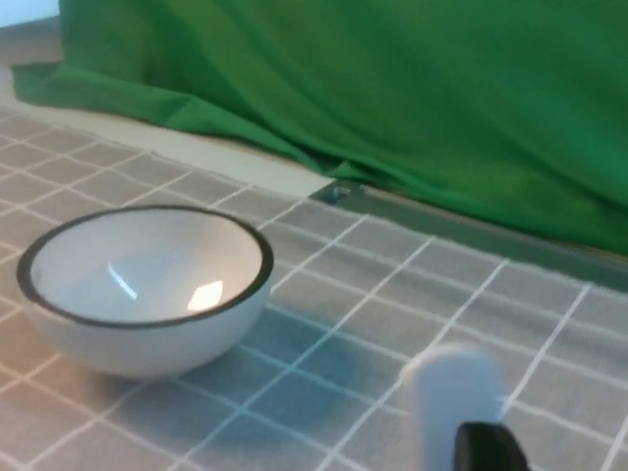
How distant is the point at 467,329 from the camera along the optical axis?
1.343 feet

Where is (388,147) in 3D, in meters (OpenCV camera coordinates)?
(0.052, -0.062, 0.559)

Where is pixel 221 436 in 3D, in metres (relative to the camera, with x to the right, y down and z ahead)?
(-0.039, 0.085, 0.332)

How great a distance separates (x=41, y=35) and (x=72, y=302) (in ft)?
2.042

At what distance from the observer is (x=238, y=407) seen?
1.145ft

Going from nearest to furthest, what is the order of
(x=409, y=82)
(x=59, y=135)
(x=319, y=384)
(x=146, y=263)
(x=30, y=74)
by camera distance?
1. (x=319, y=384)
2. (x=146, y=263)
3. (x=409, y=82)
4. (x=59, y=135)
5. (x=30, y=74)

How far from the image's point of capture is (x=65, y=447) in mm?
324

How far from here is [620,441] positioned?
0.337 metres

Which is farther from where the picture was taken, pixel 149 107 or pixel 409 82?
pixel 149 107

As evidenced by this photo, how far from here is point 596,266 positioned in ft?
1.538

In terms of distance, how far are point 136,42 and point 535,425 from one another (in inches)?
18.89

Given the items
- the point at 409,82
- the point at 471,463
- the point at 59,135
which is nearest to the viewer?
the point at 471,463

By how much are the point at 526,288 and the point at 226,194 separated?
0.215 m

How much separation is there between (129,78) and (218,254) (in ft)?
1.116

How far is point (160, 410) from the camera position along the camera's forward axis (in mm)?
346

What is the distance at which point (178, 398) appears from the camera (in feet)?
1.162

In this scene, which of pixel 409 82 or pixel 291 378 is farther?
pixel 409 82

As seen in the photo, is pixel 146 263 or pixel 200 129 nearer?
pixel 146 263

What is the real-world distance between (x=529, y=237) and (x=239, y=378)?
0.224 m

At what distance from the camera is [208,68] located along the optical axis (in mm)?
634

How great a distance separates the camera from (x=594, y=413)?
13.90 inches

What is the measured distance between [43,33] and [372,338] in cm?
66.8

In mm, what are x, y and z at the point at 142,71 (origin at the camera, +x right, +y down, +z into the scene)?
(-145, -139, 680)
